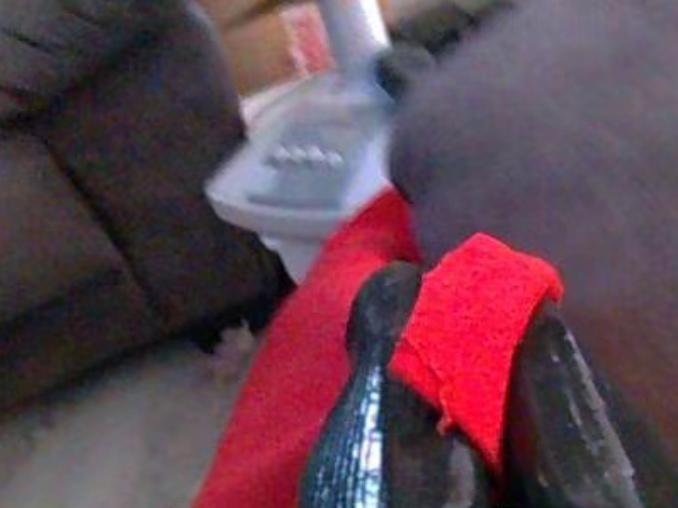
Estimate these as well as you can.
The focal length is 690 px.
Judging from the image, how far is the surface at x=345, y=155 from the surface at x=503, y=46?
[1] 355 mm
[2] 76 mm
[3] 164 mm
1
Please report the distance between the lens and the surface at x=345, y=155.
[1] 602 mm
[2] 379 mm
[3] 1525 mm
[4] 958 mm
1
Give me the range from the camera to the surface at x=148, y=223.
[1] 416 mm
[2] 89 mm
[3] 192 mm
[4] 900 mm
4
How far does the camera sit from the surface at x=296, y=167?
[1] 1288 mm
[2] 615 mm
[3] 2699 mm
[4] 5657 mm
2
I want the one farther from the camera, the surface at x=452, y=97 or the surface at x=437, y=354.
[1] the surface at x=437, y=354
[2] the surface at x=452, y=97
2
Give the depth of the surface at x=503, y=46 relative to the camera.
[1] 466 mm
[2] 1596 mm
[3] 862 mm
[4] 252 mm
4
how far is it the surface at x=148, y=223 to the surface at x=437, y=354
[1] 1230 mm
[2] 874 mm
2
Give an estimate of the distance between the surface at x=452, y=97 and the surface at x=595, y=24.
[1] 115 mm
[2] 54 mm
2
